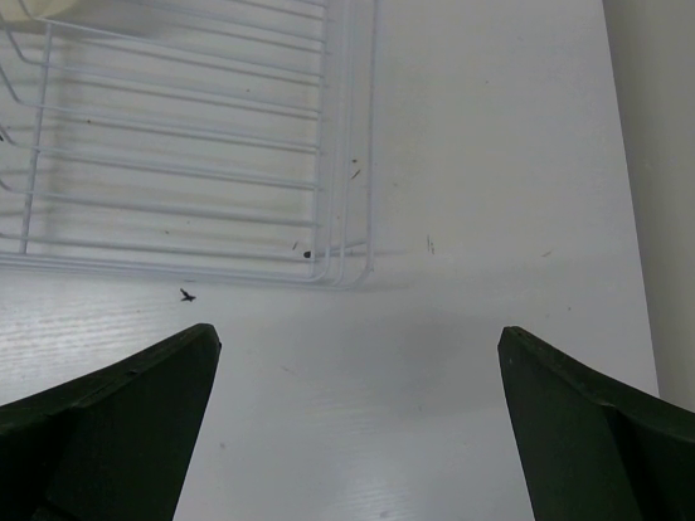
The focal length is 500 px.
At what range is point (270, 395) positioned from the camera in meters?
0.379

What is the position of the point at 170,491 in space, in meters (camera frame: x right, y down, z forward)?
(-0.043, 0.057, 0.121)

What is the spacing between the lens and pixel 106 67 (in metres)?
0.377

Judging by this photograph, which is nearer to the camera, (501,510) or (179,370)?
(179,370)

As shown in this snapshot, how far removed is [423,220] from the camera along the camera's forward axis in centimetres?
43.0

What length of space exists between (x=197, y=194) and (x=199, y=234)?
3.1 cm

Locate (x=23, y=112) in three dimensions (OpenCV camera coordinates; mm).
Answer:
(-227, -104, 359)

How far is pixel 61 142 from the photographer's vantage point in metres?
0.363

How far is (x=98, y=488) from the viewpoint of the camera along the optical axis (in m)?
0.093

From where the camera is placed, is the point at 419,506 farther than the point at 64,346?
Yes

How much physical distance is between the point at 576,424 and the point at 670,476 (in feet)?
0.100

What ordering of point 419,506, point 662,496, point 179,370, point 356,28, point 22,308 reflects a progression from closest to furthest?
point 662,496 → point 179,370 → point 22,308 → point 419,506 → point 356,28

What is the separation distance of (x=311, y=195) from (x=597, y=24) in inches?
14.61

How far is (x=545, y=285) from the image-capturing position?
0.455 meters

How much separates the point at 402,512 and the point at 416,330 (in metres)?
0.149

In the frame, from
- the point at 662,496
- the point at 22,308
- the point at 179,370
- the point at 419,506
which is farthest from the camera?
the point at 419,506

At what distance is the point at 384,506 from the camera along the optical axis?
0.391 metres

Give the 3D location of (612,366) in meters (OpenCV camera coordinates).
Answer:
(0.258, 0.104, 0.463)

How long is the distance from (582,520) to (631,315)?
1.516ft

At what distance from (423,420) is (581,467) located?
0.339 meters

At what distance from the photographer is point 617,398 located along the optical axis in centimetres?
8.4

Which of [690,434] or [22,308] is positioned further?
[22,308]

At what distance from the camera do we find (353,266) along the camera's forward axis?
0.409m
